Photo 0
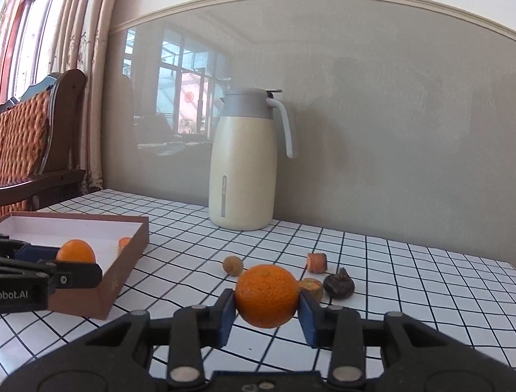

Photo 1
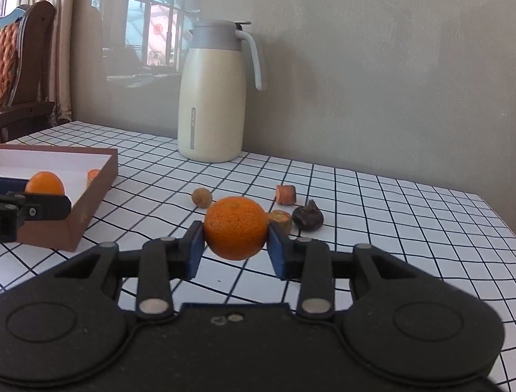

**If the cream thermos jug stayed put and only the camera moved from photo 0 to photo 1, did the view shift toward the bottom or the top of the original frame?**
The bottom.

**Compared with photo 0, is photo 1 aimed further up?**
No.

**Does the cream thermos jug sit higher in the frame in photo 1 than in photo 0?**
Yes.

